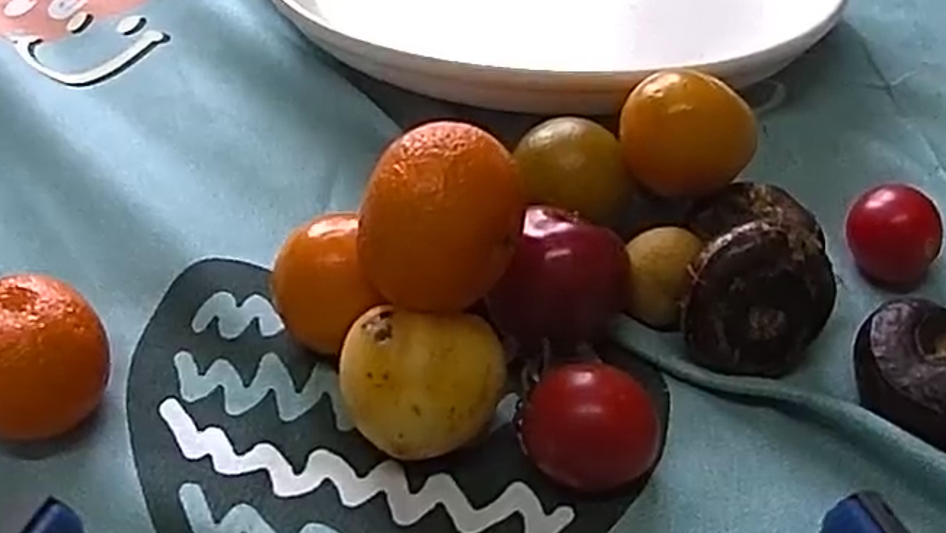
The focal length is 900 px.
**Width across the red fruit at (584, 425), please. (Unit: cm) A rough figure will do. Write numbers in words.**
Three centimetres.

**I'd like to know which is nearer the camera: the red tomato at (891, 229) or the big mandarin at (26, 353).**
The big mandarin.

